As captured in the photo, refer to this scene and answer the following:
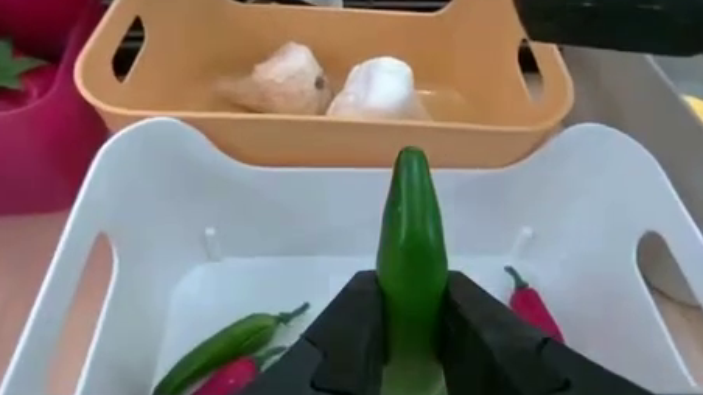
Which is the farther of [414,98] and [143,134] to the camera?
[414,98]

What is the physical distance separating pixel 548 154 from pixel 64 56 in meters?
0.216

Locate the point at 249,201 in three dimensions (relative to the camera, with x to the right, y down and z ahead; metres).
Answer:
(-0.042, 0.002, 0.212)

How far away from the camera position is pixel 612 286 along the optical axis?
0.194 m

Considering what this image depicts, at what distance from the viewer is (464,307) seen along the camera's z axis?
0.085 m

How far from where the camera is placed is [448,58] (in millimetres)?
320

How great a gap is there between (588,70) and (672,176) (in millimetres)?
98

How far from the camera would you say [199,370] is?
18.7 centimetres

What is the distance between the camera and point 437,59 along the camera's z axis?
0.323 m

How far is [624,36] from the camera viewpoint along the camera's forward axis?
13.3 cm

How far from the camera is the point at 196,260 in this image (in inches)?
9.02

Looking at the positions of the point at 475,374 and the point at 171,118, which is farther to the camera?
the point at 171,118

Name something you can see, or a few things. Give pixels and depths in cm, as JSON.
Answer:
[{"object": "white basket", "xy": [137, 223], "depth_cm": 18.9}, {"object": "green chili", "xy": [411, 223], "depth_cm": 9.2}]

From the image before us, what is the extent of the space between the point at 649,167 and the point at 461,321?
5.34 inches

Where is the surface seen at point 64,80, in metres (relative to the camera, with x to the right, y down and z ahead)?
(-0.125, -0.051, 0.222)

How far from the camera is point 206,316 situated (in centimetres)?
21.7

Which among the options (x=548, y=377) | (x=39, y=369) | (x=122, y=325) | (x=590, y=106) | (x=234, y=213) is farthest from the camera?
(x=590, y=106)

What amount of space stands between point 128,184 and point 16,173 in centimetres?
8.6
